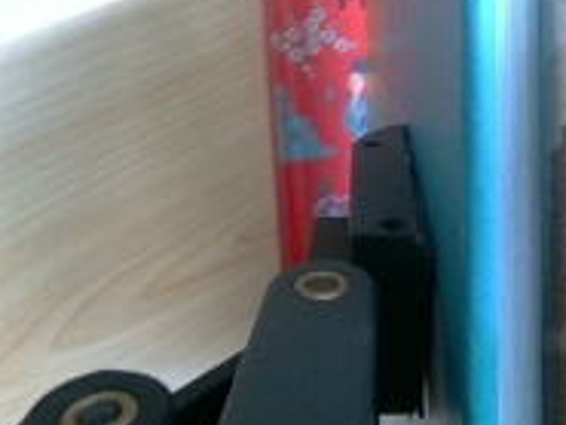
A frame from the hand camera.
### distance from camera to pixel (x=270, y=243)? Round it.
Somewhere near 0.33 meters.

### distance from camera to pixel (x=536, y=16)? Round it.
Somewhere near 0.06 meters.

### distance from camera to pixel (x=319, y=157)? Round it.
Somewhere near 0.33 meters.

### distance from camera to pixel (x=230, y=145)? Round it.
Somewhere near 0.32 meters.

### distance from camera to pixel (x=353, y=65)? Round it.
Somewhere near 0.33 meters.

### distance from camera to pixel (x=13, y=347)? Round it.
Somewhere near 0.28 meters.

